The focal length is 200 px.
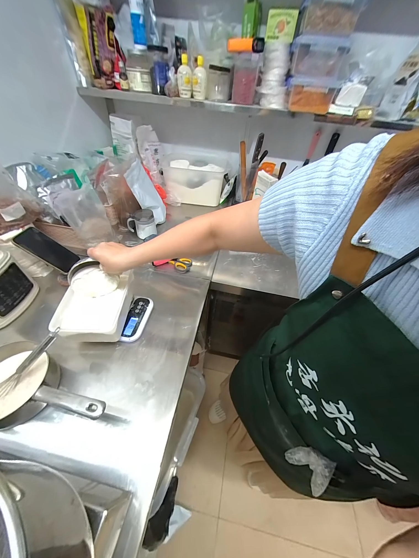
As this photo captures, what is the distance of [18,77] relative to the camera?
0.874 m

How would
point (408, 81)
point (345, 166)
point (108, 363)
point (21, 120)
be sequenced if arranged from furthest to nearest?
1. point (21, 120)
2. point (408, 81)
3. point (108, 363)
4. point (345, 166)

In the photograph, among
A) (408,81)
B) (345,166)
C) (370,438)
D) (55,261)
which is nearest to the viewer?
(345,166)

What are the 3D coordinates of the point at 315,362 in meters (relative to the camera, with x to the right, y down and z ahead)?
(0.137, 0.108, 0.255)

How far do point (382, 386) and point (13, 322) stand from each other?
0.823 meters

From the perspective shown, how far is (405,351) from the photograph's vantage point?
16.4cm

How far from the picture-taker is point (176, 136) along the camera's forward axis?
105.8 cm

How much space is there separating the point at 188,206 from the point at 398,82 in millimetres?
954

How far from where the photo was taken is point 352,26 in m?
0.590

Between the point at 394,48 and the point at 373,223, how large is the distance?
1069 mm

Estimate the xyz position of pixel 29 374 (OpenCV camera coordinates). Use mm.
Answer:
(-396, 210, 436)

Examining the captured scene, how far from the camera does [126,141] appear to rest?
1060 mm

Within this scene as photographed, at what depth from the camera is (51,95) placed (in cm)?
91.8

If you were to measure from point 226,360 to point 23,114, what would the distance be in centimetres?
182.2

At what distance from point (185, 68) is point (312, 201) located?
89.4 centimetres

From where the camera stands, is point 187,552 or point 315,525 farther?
point 315,525

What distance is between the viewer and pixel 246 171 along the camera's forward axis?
1033mm

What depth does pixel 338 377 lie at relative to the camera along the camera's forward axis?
0.764 feet

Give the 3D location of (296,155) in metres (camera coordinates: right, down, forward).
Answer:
(0.452, -0.646, 1.032)

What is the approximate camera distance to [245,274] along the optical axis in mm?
787

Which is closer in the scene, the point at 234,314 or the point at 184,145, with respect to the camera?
the point at 234,314

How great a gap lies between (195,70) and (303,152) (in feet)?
2.035

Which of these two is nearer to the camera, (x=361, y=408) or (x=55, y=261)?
(x=361, y=408)
